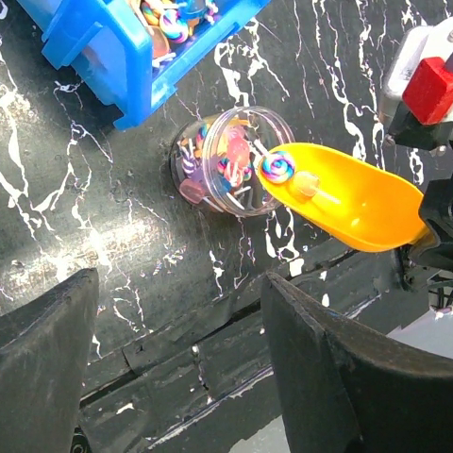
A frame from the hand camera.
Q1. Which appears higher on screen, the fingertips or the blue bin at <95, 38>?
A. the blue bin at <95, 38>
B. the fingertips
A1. A. the blue bin at <95, 38>

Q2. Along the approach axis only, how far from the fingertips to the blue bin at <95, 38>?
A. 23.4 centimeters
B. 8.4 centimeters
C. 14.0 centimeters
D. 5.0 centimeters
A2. C. 14.0 centimeters

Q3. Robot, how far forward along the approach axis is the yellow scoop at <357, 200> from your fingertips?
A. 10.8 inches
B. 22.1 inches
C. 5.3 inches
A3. C. 5.3 inches

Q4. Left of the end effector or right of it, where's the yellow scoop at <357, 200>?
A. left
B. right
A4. B. right

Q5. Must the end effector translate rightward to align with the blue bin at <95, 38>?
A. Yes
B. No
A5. B. No

